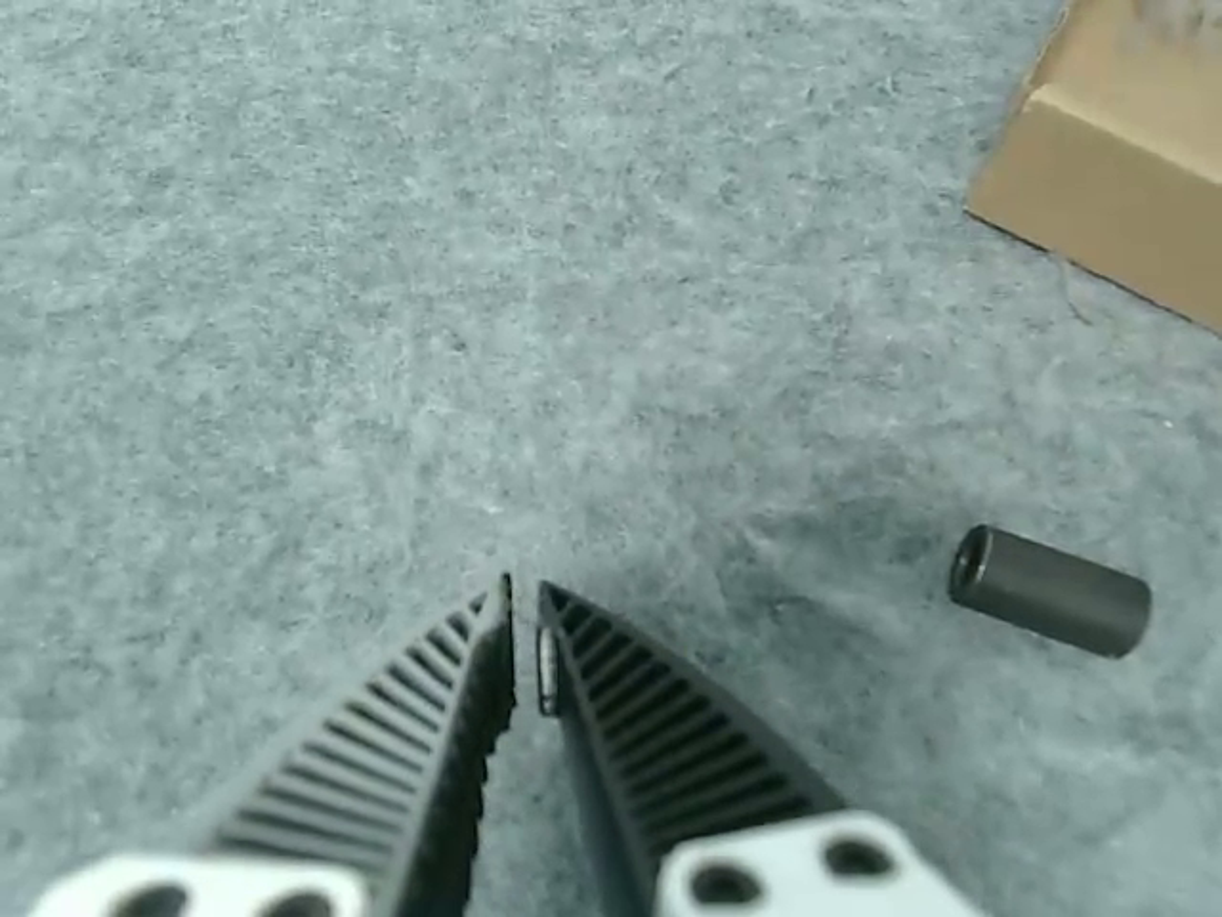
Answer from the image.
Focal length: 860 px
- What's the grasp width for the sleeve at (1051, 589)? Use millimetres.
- Looks like 17 mm.
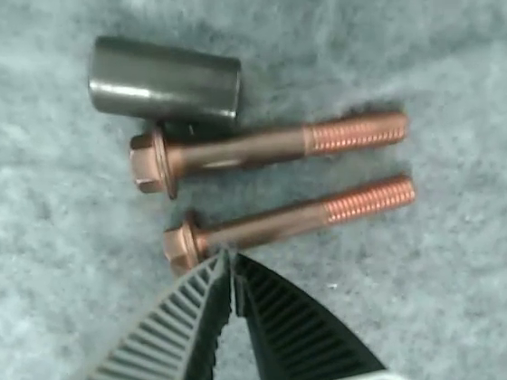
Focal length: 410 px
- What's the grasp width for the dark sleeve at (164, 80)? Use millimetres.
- Looks like 20 mm.
